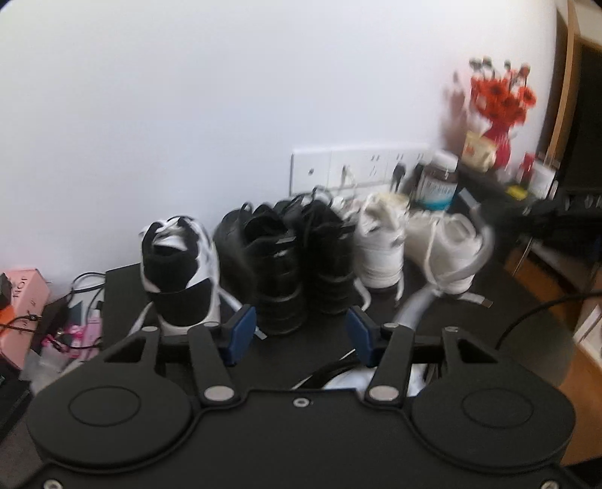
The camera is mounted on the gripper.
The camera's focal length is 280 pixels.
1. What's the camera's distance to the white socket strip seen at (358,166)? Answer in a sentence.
The camera is separated from the white socket strip seen at (358,166) by 62.9 cm.
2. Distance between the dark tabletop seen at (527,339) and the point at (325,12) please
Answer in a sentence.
In the real scene, the dark tabletop seen at (527,339) and the point at (325,12) are separated by 73.3 cm, point to point.
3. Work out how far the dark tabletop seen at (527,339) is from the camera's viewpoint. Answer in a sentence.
The dark tabletop seen at (527,339) sits 38.3 cm from the camera.
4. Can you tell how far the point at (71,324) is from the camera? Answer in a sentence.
From the viewpoint of this photo, the point at (71,324) is 36.7 cm away.
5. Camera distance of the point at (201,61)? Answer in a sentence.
The camera is separated from the point at (201,61) by 36.8 cm.
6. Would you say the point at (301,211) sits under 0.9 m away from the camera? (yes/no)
yes
